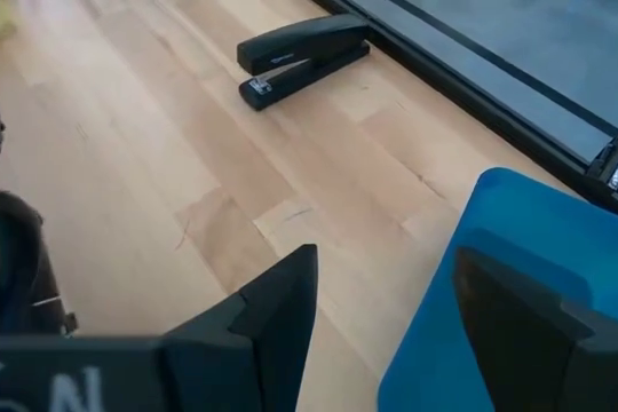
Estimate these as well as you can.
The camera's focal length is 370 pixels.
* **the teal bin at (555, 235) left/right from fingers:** Right: 143 mm
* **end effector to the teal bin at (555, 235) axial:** 154 mm
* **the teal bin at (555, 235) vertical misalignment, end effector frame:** Down: 62 mm
